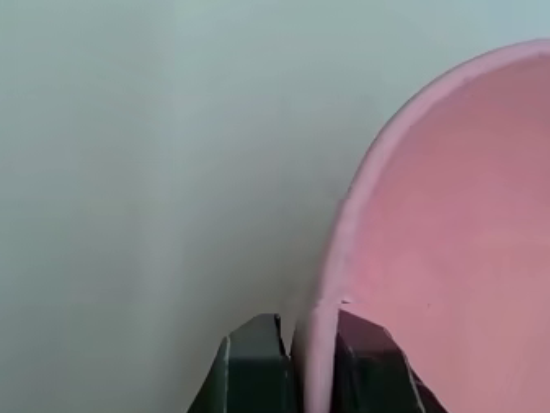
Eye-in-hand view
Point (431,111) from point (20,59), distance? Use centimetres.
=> Roughly 12.8 centimetres.
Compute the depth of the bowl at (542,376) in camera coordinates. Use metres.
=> Roughly 0.132 metres.
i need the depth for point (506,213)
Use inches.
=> Roughly 5.1 inches.
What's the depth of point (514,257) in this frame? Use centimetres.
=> Roughly 13.5 centimetres.
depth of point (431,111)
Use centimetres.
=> Roughly 8.6 centimetres.
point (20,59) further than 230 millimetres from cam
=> Nope.
